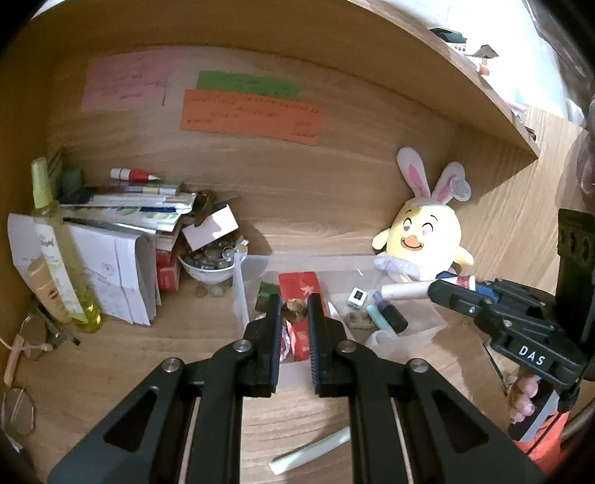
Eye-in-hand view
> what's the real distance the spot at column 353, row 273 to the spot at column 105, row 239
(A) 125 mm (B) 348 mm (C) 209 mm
(B) 348 mm
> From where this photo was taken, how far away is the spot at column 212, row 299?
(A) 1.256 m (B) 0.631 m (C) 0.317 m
(C) 0.317 m
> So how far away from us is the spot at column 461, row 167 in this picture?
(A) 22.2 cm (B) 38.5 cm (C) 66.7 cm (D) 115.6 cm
(B) 38.5 cm
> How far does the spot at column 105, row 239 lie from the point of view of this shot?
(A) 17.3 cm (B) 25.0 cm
(A) 17.3 cm
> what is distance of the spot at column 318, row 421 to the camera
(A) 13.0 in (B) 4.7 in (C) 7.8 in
(C) 7.8 in
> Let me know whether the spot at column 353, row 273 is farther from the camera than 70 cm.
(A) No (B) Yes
(A) No
